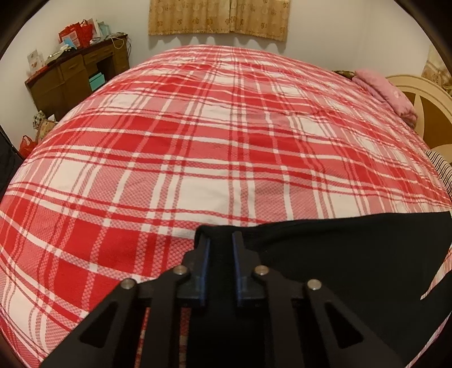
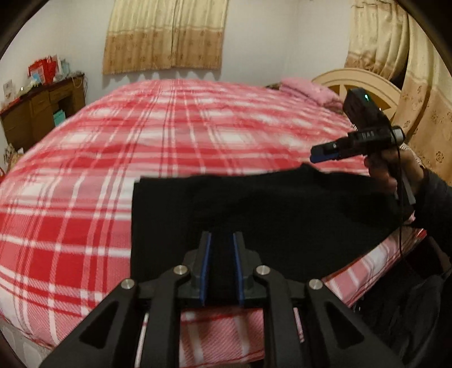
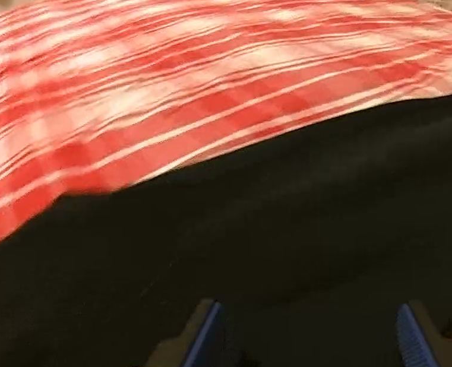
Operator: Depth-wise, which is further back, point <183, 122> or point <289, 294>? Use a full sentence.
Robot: Comparing point <183, 122> with point <289, 294>, the object at greater depth is point <183, 122>.
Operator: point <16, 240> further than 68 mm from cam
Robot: yes
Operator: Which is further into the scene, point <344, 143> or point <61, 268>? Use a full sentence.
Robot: Measured from the camera, the farther of point <344, 143> and point <61, 268> is point <344, 143>.
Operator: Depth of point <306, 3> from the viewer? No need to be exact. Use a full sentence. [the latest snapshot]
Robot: The range from the camera to point <306, 3> is 619 mm.
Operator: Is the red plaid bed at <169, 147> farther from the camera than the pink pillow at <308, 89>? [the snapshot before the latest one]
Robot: no
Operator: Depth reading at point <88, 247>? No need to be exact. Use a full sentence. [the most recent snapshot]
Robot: The scene depth at point <88, 247> is 162 mm.
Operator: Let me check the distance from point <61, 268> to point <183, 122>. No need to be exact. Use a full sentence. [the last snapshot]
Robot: The segment joining point <61, 268> and point <183, 122> has a length of 149 mm.
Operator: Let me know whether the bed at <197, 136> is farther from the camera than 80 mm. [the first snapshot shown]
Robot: yes
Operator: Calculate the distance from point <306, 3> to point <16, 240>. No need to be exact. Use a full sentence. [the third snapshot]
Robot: distance from point <306, 3> to point <16, 240> is roughly 638 mm
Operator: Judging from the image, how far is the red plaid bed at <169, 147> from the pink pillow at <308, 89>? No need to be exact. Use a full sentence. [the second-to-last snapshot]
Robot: Between the red plaid bed at <169, 147> and the pink pillow at <308, 89>, the distance is 1406 mm.
